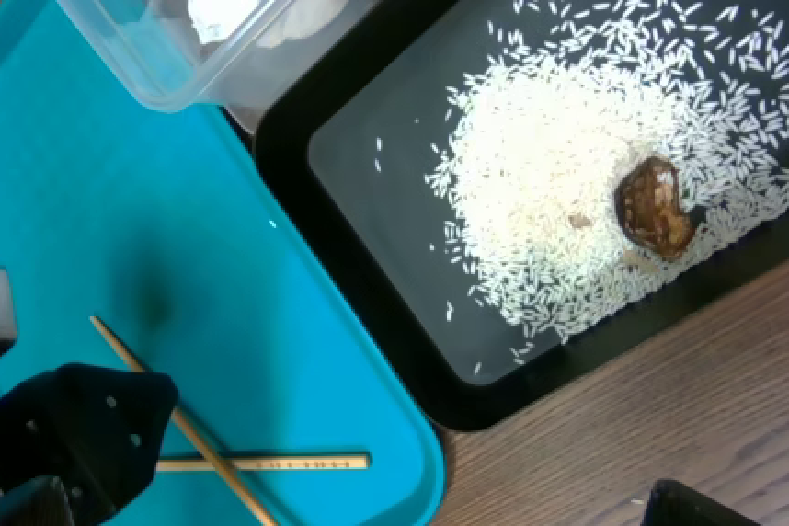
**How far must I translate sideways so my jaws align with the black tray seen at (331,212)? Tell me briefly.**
Something like 13 mm left.

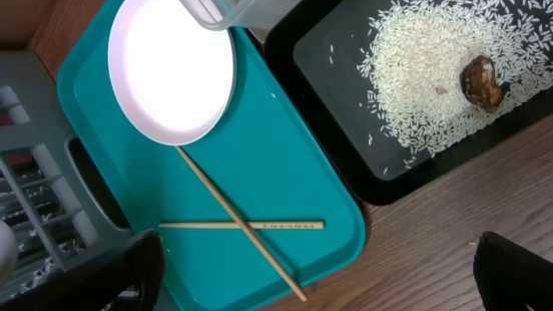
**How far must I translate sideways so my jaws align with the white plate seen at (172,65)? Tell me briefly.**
Something like 175 mm left.

